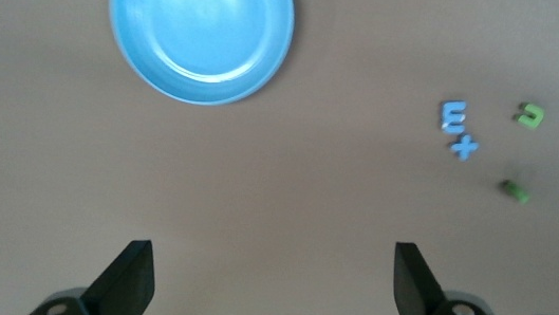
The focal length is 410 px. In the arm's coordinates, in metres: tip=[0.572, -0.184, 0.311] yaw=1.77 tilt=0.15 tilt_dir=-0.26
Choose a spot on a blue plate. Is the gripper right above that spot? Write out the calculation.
Blue plate: at (203, 10)
Where the gripper would land: (308, 103)
Gap right in the image ≈ -0.114 m
Gap up in the image ≈ 0.109 m
Image right, in the arm's axes = (cos(yaw), sin(yaw)) = (cos(1.77), sin(1.77)) = (-0.198, 0.980)
Image up, in the arm's axes = (-sin(yaw), cos(yaw)) = (-0.980, -0.198)
Move = gap right × image right + gap up × image up = -0.114 × (-0.198, 0.980) + 0.109 × (-0.980, -0.198) = (-0.084, -0.133) m
Goal = tip + move = (0.572, -0.184) + (-0.084, -0.133) = (0.488, -0.317) m
Distance to move = √((-0.084)² + (-0.133)²) = 0.157 m
Lined up (within 0.02 m)? 0.157 ≥ 0.02, so no
